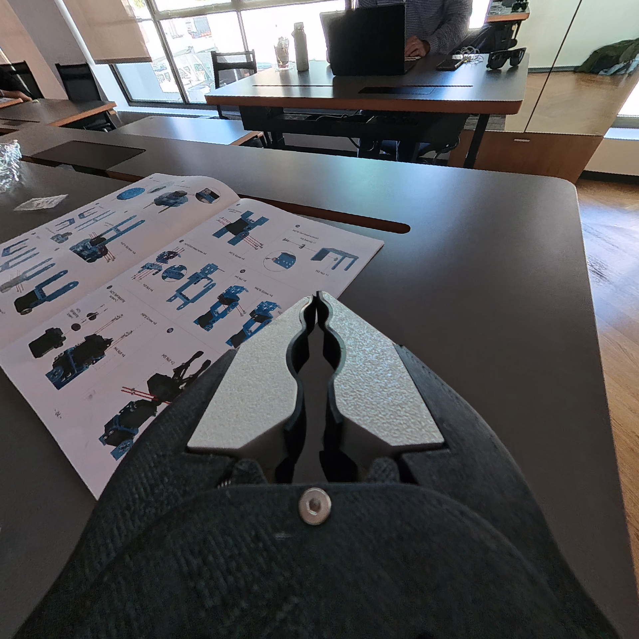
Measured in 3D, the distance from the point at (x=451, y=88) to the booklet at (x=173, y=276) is 45 inches.
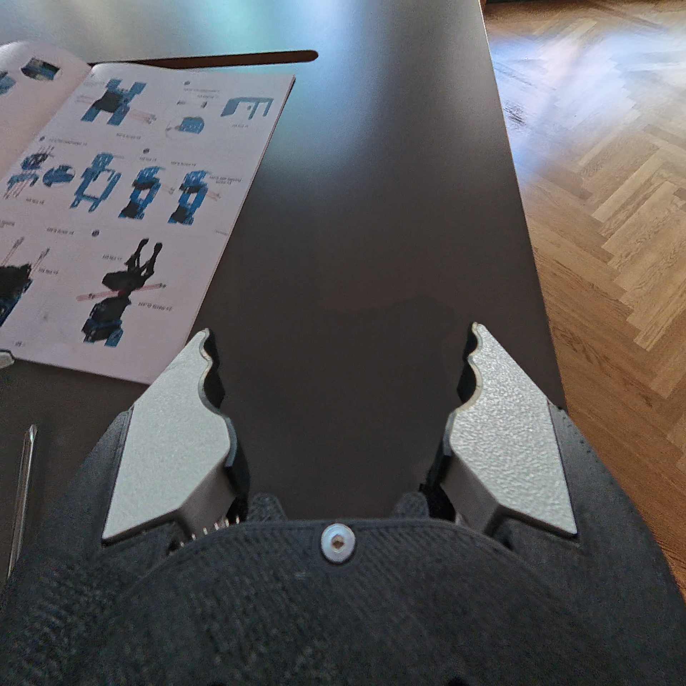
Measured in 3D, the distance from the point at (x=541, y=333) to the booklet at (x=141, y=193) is 11 inches.
